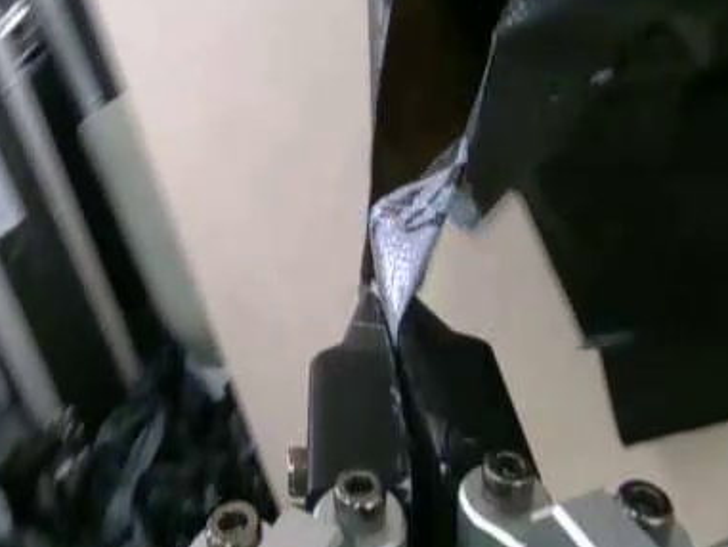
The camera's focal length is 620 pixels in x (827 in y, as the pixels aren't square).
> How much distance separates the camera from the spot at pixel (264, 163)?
That's 0.551 m.
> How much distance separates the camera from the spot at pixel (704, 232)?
That's 0.317 m.
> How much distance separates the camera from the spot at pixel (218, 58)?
That's 0.539 m.
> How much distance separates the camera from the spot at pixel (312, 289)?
That's 0.566 m.
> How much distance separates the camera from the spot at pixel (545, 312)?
That's 0.432 m.
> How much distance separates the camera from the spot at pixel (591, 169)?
That's 0.326 m.
